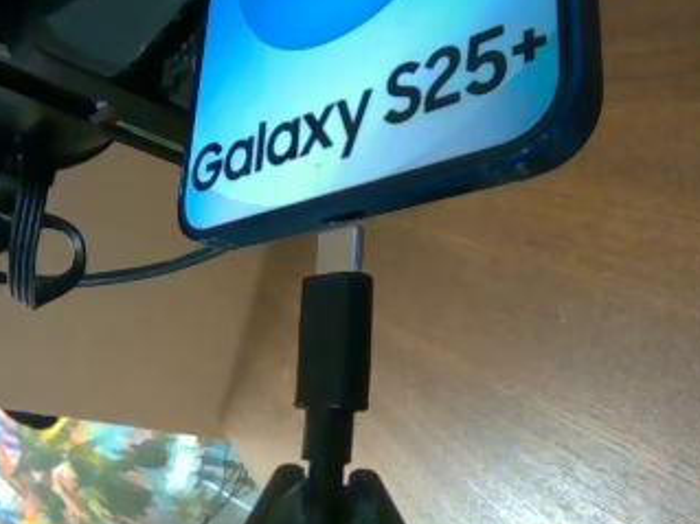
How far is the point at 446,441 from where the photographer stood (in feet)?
1.452

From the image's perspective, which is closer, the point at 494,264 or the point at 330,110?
the point at 330,110

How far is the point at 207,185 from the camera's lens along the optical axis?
123mm

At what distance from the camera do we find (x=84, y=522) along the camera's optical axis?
2490 millimetres

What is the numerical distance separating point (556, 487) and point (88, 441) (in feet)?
7.991

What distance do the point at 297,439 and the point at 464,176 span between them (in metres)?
0.572

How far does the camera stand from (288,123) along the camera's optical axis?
11.1 centimetres

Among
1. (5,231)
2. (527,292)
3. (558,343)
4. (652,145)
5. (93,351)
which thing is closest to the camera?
(5,231)

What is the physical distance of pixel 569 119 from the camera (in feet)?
0.264

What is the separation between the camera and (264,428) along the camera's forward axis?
27.66 inches

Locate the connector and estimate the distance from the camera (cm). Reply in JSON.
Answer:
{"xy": [339, 336], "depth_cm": 9.7}

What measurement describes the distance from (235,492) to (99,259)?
2.119 metres

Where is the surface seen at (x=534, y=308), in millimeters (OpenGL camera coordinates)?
(103, -25, -400)

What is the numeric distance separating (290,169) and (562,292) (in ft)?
0.994

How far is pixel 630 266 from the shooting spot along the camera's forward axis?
347 millimetres

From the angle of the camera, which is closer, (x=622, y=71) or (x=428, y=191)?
(x=428, y=191)

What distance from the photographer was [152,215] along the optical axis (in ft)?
2.457

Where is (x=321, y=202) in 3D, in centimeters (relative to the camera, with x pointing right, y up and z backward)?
(-0.4, 0.9, -10.2)
